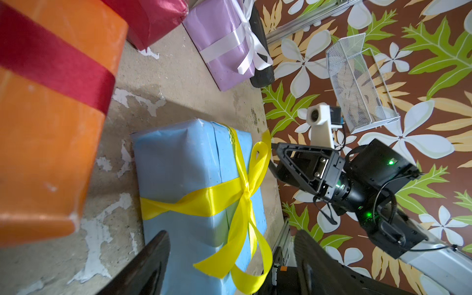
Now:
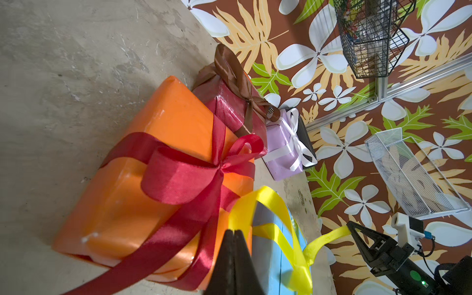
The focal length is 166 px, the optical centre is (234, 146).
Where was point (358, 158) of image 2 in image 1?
[315, 75]
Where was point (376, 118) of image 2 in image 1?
[340, 26]
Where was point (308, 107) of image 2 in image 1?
[271, 5]
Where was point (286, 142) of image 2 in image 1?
[232, 28]
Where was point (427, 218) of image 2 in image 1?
[364, 130]
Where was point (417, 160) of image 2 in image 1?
[369, 74]
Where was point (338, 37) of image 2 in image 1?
out of view
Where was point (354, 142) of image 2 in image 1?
[314, 57]
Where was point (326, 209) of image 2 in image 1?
[279, 130]
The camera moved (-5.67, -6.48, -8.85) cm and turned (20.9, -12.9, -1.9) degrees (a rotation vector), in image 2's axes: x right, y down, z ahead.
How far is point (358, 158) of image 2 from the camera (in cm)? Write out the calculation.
Match in image 1: (315, 75)
Lens distortion: small, but non-square pixels can throw off triangulation
Depth ≈ 72.0 cm
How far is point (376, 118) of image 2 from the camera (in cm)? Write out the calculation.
Match in image 1: (340, 26)
Lens distortion: small, but non-square pixels can throw off triangulation
Depth ≈ 73.1 cm
